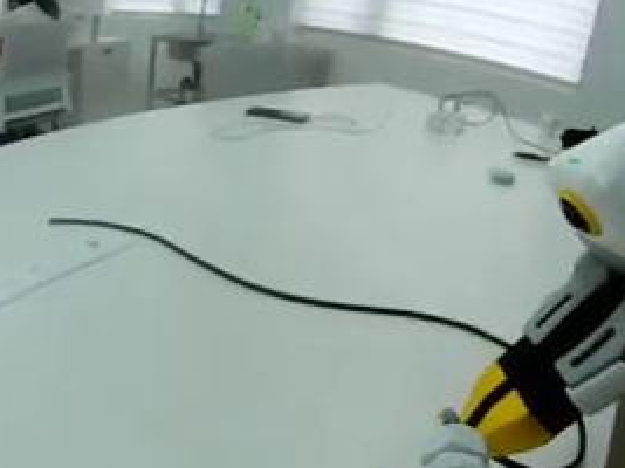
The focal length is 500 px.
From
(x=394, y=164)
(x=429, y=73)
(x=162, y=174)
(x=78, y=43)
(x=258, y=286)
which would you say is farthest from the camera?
(x=78, y=43)

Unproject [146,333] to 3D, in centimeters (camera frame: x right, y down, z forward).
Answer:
(-16.5, 9.1, 45.6)

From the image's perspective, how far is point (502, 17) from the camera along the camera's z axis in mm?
2189

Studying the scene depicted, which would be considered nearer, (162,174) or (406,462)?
(406,462)

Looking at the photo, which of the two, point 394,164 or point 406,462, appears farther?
point 394,164

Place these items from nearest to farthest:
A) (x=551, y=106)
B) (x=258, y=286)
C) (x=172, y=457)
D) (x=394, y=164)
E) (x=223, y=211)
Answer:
1. (x=172, y=457)
2. (x=258, y=286)
3. (x=223, y=211)
4. (x=394, y=164)
5. (x=551, y=106)

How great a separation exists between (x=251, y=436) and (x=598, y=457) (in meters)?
0.284

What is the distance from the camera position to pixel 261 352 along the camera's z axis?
447mm

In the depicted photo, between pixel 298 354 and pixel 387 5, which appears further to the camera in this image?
pixel 387 5

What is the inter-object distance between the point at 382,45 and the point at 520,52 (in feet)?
2.562

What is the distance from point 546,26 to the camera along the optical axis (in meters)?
2.064

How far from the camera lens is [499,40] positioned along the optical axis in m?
2.232

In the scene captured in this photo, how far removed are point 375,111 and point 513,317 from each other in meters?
1.141

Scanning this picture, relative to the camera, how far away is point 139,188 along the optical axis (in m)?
0.785

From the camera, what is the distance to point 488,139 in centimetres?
140.1

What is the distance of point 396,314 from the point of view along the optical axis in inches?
20.36

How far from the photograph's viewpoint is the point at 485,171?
3.513ft

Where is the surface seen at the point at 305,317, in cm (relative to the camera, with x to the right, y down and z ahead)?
(-0.8, 8.4, 50.1)

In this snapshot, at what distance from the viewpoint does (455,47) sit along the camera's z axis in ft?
7.823

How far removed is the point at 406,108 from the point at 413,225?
1039 millimetres

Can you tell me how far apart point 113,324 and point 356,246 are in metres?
0.334

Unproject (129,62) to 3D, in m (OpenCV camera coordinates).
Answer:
(-1.453, -1.280, 3.453)

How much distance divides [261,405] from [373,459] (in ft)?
0.331
